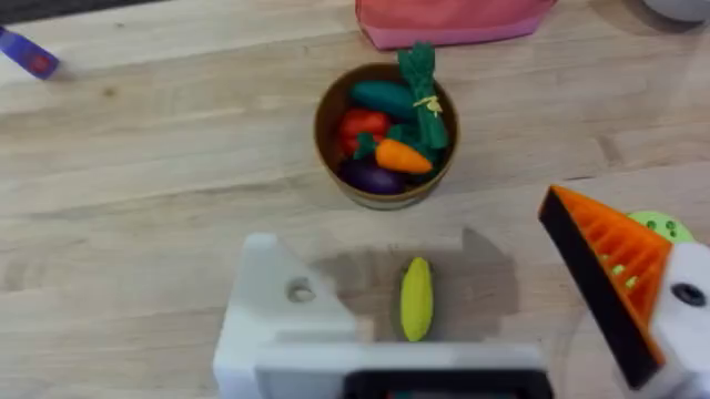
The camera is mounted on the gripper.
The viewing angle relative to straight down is 20 deg.
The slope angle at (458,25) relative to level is 71 deg.
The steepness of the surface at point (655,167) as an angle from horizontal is 0 deg.
